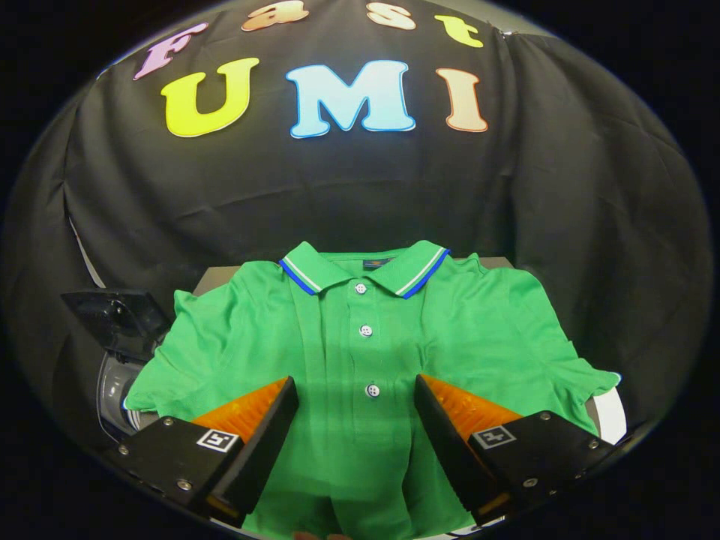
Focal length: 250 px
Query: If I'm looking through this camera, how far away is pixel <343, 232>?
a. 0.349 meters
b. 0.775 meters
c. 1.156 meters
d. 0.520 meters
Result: b. 0.775 meters
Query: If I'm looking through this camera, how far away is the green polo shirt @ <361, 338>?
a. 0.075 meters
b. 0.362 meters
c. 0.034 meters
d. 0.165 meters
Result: d. 0.165 meters
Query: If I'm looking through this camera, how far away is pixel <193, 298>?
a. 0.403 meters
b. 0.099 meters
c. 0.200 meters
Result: c. 0.200 meters
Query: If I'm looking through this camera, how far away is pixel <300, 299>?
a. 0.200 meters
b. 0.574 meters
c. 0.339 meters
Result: a. 0.200 meters
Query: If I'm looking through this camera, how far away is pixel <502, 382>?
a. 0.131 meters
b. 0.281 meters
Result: a. 0.131 meters
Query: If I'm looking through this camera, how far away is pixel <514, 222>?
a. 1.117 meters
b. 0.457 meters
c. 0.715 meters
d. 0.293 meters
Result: c. 0.715 meters
